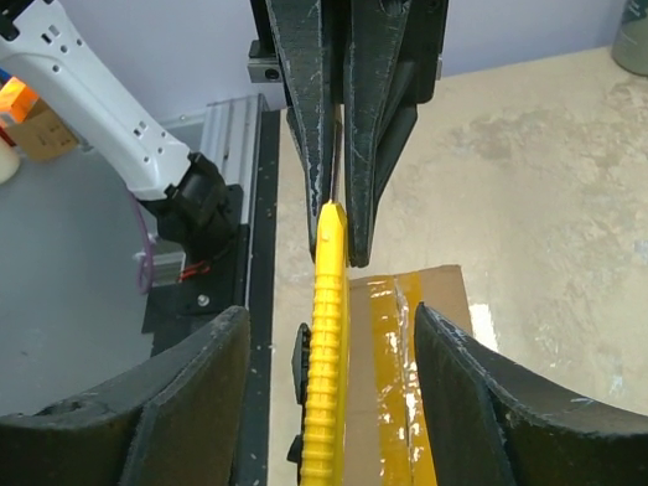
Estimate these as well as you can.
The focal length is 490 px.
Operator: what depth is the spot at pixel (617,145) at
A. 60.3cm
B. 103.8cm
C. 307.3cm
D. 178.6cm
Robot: A.
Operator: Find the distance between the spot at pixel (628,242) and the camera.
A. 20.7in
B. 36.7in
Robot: A.
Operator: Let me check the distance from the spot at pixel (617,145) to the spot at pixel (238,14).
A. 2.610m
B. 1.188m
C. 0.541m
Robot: C.
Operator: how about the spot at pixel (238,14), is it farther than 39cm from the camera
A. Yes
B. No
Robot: A.
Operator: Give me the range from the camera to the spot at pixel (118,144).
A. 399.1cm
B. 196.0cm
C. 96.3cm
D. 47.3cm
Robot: D.
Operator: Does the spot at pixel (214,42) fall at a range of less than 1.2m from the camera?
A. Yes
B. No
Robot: A.
